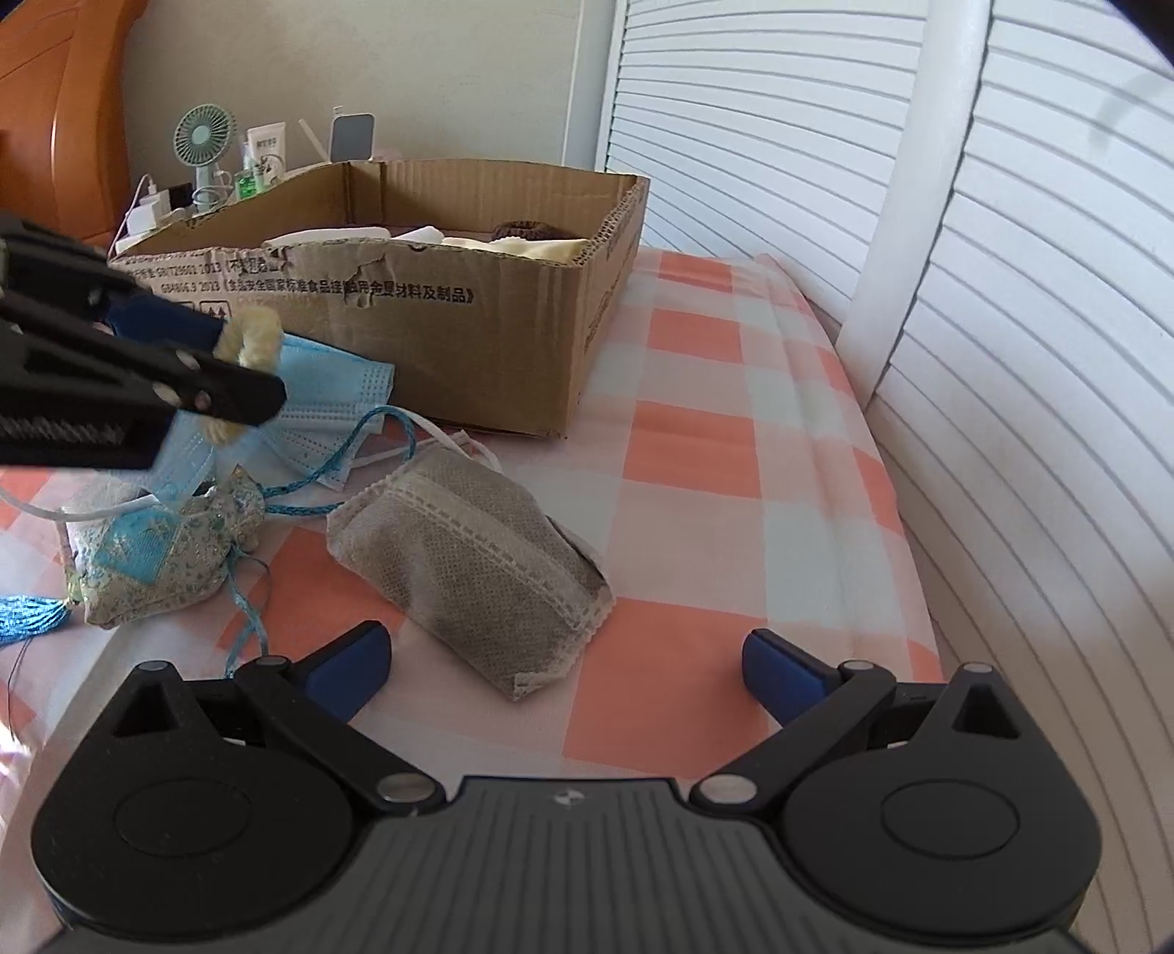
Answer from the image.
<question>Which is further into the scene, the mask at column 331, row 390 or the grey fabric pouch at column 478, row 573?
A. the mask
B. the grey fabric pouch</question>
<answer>A. the mask</answer>
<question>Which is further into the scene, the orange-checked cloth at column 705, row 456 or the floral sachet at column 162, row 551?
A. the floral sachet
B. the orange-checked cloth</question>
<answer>B. the orange-checked cloth</answer>
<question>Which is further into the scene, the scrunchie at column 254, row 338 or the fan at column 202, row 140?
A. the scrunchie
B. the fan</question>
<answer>B. the fan</answer>
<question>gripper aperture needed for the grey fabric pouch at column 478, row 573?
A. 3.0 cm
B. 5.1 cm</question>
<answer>B. 5.1 cm</answer>
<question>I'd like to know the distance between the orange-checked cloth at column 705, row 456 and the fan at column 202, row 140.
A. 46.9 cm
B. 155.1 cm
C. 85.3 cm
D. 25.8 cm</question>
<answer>C. 85.3 cm</answer>
